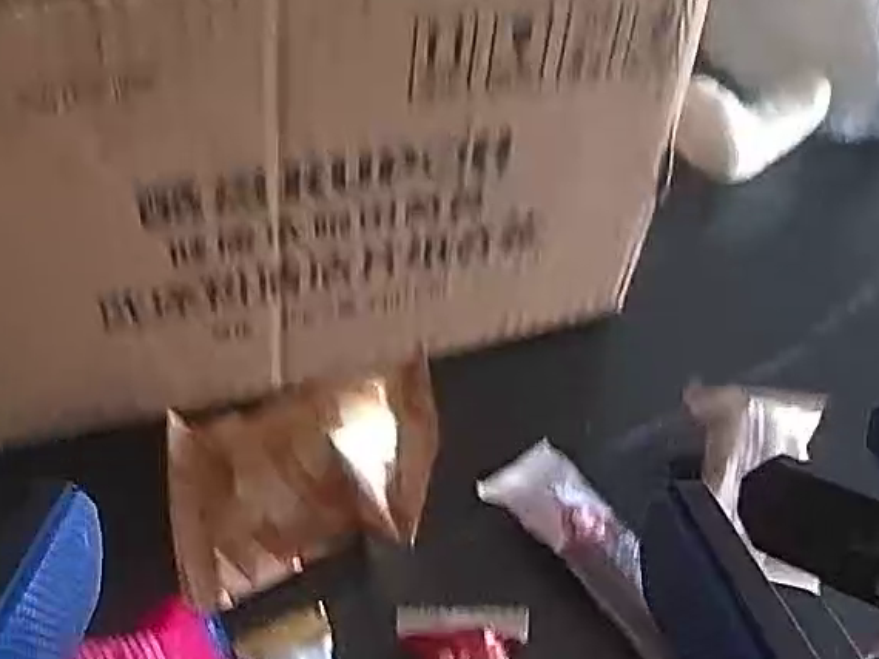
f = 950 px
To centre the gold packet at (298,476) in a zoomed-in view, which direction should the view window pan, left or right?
left

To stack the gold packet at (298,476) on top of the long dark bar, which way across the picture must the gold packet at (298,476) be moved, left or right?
right

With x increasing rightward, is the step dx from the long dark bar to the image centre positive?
no

